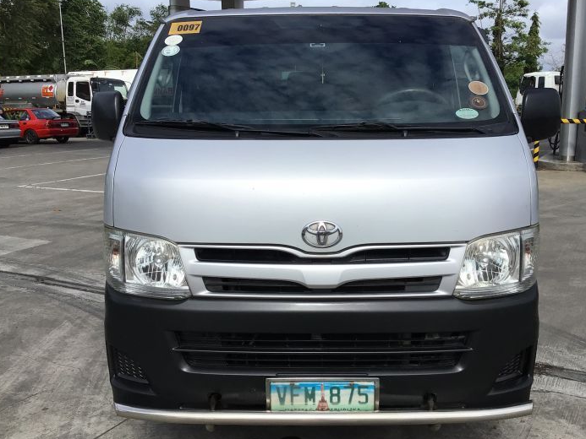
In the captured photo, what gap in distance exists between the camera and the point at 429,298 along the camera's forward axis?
258cm

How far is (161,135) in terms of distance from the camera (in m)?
3.00

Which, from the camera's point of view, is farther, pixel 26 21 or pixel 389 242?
pixel 26 21

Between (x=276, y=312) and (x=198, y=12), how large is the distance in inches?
81.4

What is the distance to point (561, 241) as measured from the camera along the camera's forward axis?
25.0 ft

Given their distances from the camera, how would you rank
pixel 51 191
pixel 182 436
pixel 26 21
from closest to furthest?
1. pixel 182 436
2. pixel 51 191
3. pixel 26 21

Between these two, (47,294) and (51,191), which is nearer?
(47,294)

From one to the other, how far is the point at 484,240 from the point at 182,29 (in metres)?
2.05

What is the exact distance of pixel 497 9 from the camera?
131ft

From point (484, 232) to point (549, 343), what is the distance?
2313 millimetres

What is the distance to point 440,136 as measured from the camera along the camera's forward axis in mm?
2906

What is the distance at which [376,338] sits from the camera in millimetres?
2596

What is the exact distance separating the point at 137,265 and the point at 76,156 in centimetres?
1885

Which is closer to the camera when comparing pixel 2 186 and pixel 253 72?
pixel 253 72

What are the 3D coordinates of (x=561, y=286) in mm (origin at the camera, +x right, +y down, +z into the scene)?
(2458, 614, 5823)

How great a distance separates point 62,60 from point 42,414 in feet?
193

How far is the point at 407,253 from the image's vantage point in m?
2.61

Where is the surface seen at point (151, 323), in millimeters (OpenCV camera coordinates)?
(-578, 428, 2637)

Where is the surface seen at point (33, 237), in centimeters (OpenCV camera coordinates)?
(-337, 24, 837)

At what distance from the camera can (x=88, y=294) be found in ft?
19.3

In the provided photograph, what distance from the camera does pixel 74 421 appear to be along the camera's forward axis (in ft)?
11.6

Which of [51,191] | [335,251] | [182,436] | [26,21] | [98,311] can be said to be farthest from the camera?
[26,21]

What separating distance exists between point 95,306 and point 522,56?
1606 inches
